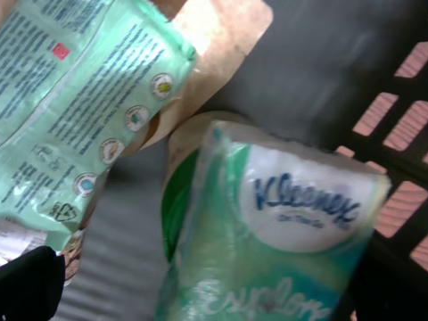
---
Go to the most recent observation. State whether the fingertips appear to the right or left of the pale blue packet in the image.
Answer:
right
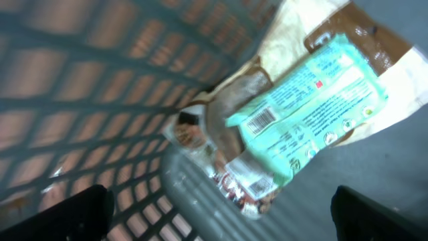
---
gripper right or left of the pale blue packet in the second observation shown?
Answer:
left
